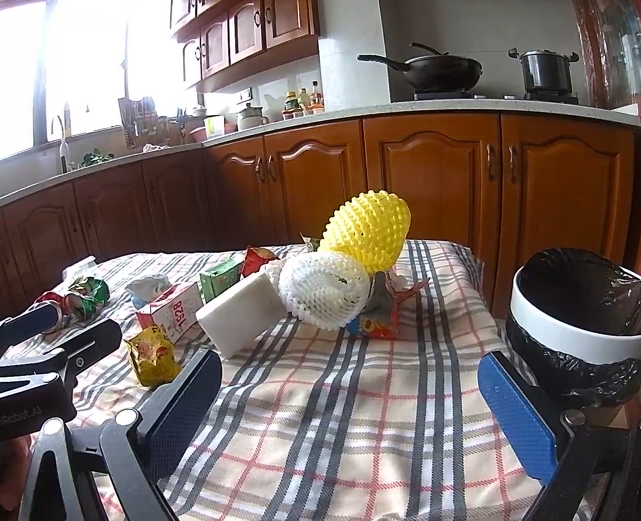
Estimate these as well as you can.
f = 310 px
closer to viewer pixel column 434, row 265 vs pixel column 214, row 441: Pixel column 214, row 441
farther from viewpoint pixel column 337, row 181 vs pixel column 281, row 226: Pixel column 281, row 226
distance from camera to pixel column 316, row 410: 20.7 centimetres
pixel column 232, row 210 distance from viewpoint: 148.2 centimetres
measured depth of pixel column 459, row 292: 32.0 centimetres
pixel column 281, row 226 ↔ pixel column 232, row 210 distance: 31.2 centimetres
